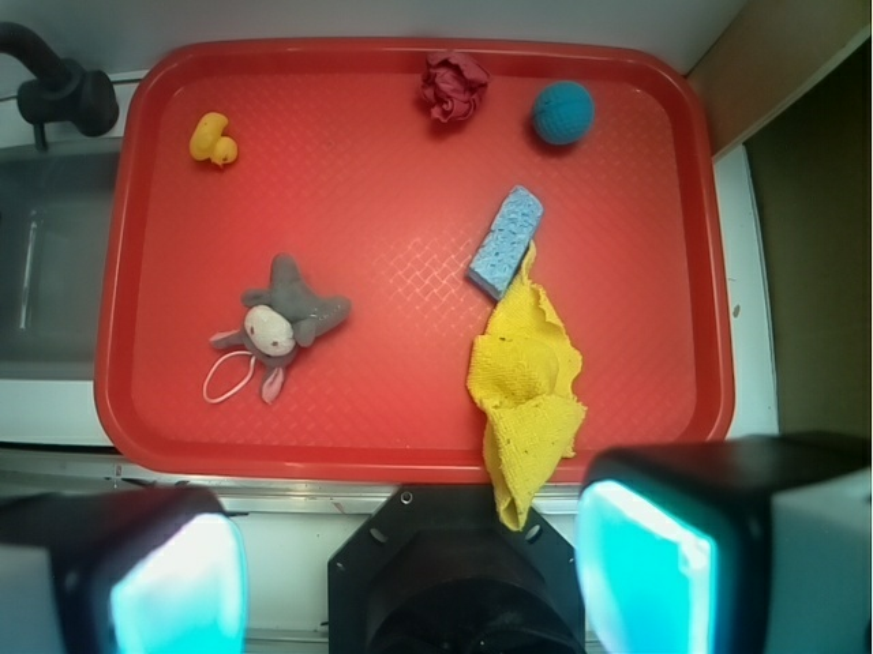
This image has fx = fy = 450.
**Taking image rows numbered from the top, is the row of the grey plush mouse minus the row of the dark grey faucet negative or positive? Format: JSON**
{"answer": "positive"}

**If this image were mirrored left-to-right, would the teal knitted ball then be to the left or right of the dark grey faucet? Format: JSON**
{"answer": "left"}

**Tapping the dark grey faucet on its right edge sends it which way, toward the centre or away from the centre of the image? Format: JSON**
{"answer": "away from the centre"}

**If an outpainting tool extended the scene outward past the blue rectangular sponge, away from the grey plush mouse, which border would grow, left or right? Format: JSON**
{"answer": "right"}

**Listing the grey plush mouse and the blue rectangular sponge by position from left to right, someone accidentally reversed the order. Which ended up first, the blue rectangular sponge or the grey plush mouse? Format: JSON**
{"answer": "the blue rectangular sponge"}

